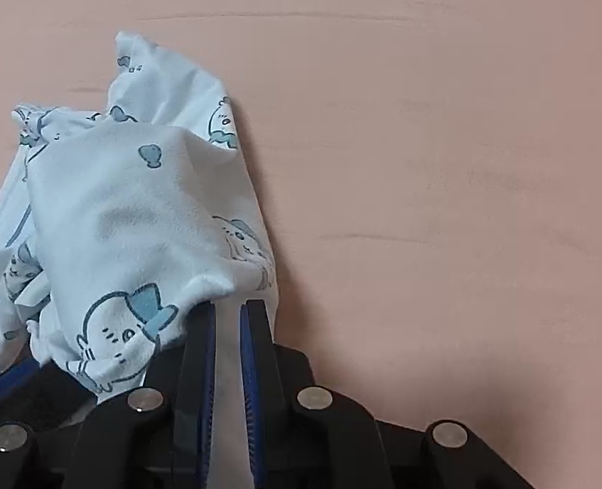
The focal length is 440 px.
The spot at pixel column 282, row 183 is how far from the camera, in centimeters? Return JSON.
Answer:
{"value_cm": 22.6}
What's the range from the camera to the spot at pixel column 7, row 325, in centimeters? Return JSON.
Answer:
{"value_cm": 18.5}
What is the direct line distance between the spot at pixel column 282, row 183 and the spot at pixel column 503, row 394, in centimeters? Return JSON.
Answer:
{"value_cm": 15.5}
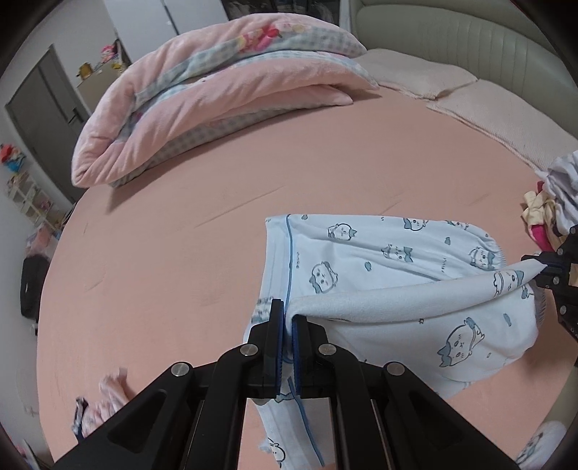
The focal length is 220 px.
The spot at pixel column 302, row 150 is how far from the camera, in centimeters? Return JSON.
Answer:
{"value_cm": 41.1}
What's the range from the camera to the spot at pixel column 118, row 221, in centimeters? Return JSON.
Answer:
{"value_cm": 46.9}
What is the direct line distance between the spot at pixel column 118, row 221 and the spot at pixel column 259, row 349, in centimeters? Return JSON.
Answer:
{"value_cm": 60.2}
